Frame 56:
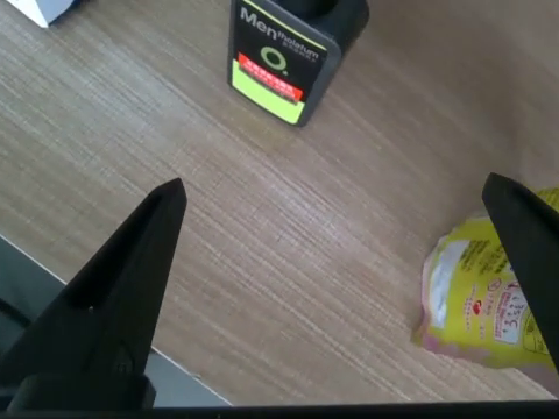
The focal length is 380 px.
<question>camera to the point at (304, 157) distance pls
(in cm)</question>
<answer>27.2</answer>
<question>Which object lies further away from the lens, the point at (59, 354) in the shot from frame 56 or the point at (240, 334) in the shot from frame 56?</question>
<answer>point at (240, 334) in the shot from frame 56</answer>
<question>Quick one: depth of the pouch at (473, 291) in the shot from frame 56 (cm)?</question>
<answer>21.2</answer>
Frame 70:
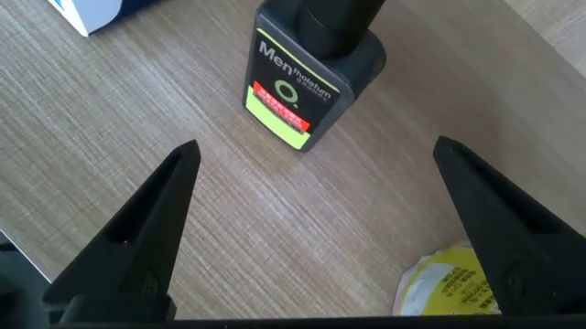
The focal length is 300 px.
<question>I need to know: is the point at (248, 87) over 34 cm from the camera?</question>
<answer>no</answer>
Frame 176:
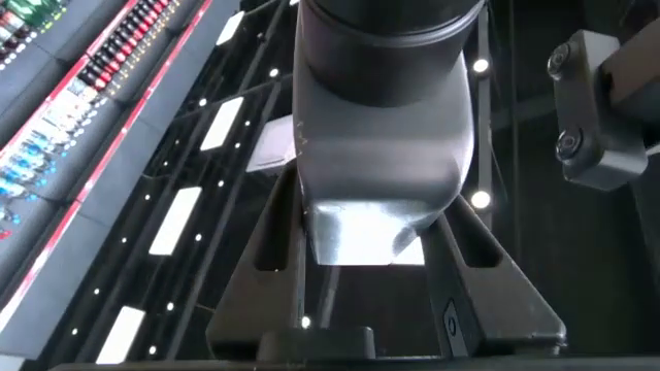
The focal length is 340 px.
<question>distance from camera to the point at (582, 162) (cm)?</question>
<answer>17.6</answer>
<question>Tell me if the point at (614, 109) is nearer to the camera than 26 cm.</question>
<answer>yes</answer>
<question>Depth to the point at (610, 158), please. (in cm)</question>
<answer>16.7</answer>
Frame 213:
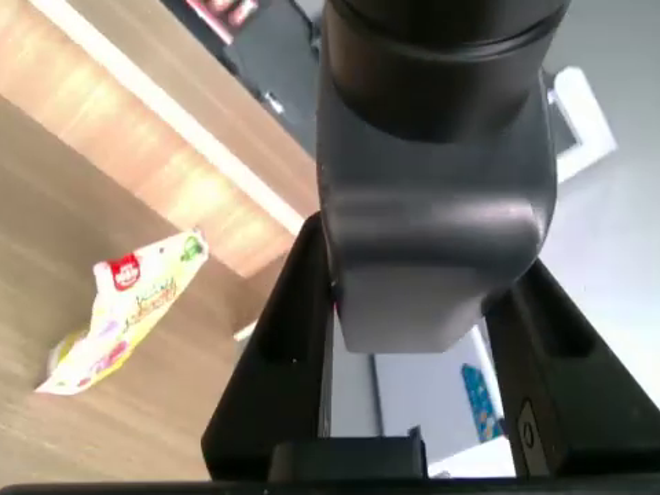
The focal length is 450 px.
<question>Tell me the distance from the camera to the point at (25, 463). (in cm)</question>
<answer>48.0</answer>
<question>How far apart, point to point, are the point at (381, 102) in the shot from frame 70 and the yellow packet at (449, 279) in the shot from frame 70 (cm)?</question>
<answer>14.9</answer>
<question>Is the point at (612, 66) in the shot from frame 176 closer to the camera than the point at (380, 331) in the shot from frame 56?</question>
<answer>yes</answer>
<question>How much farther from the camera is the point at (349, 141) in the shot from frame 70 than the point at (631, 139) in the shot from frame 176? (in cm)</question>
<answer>7.3</answer>
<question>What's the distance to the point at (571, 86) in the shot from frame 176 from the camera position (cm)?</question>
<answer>19.7</answer>
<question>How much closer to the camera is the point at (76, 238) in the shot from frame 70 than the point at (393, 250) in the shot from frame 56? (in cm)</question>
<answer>8.6</answer>
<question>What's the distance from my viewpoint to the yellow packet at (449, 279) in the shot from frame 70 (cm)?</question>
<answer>20.0</answer>
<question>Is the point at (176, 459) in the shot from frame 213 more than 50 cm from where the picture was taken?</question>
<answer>yes</answer>
